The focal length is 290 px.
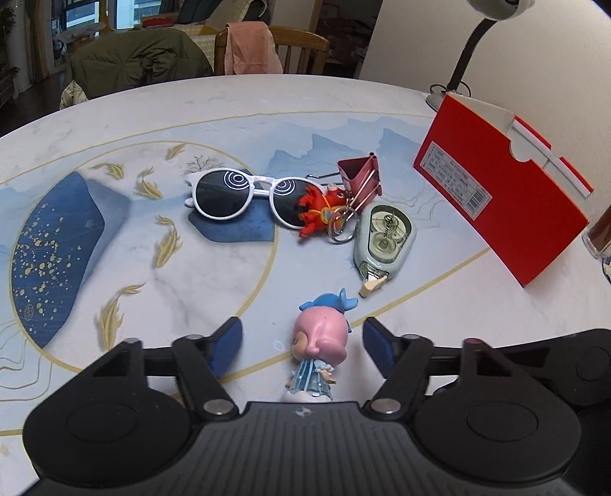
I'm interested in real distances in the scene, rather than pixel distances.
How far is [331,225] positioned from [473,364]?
164 millimetres

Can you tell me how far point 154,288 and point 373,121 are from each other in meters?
0.392

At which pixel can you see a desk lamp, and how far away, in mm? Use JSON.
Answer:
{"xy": [469, 51], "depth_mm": 464}

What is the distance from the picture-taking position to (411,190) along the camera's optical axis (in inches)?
11.96

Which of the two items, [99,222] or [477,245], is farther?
[477,245]

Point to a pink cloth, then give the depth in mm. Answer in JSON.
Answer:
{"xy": [247, 47], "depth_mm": 813}

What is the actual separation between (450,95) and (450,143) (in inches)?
2.25

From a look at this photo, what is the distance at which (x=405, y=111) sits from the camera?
0.483 m

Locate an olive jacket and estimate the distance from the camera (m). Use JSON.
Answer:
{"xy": [141, 58], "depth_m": 0.745}

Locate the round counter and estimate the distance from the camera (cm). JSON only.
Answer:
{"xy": [114, 126], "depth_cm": 28.7}

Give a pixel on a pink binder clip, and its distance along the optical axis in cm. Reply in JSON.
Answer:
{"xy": [361, 175], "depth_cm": 21.9}

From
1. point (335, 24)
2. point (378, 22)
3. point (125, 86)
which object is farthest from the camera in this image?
point (335, 24)

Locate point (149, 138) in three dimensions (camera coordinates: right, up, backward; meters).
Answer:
(-0.178, 0.135, -0.278)

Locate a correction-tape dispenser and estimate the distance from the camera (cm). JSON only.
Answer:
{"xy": [384, 241], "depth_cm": 22.3}

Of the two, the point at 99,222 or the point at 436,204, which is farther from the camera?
the point at 436,204

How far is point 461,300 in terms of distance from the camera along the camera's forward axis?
0.218 m

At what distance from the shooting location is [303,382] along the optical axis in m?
0.133

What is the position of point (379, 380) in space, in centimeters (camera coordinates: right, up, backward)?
(4.8, -8.0, -16.4)

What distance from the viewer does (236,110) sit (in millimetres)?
349

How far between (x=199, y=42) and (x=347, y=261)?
70.55 inches

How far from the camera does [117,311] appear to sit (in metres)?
0.157

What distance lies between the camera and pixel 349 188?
0.224 meters

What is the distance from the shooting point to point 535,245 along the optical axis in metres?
0.222
